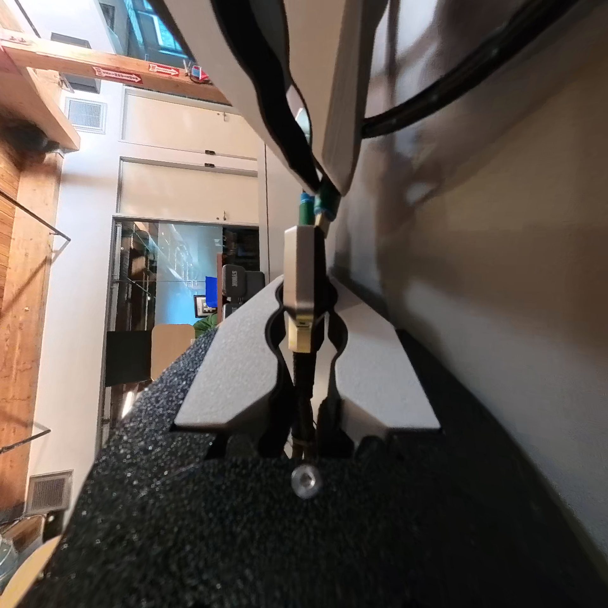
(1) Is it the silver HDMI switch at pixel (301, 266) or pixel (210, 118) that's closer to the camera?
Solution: The silver HDMI switch at pixel (301, 266).
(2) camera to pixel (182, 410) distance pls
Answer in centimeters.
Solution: 6.6 cm.
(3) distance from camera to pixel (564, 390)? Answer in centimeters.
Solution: 5.4 cm.
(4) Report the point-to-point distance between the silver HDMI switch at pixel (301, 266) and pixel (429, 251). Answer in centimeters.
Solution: 4.8 cm.
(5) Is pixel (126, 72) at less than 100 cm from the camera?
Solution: Nope.
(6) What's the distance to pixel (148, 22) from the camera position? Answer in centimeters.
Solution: 405.2 cm.
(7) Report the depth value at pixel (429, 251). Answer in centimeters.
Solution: 9.1 cm.
